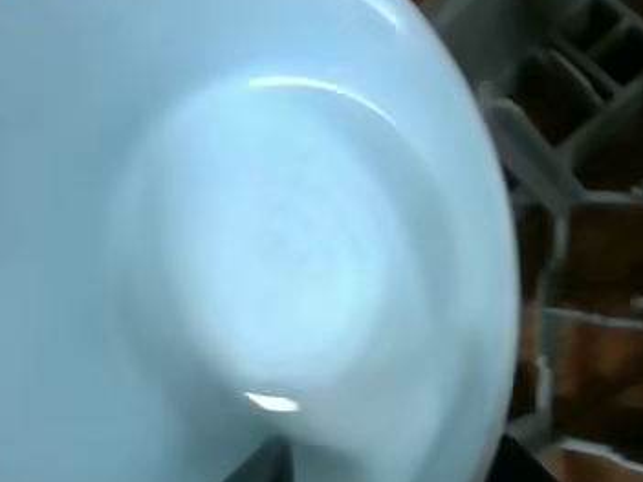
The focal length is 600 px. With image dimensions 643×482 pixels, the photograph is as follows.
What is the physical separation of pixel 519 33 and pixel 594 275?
0.269 ft

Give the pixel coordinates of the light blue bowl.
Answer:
[178, 248]

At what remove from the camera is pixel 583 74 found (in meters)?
0.184

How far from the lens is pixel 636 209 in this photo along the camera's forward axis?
0.172 m

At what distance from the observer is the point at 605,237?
0.581 feet

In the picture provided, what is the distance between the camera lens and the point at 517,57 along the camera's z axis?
0.195 meters

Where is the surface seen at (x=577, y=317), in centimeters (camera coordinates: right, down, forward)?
(8.1, 2.4, 17.9)

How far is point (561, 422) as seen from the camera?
0.178m

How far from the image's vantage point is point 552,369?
7.14 inches

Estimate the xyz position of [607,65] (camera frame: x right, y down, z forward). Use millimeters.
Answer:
(91, -56, 180)

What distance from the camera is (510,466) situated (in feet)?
0.258

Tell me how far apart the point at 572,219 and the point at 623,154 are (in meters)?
0.025

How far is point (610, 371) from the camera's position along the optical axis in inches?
6.75
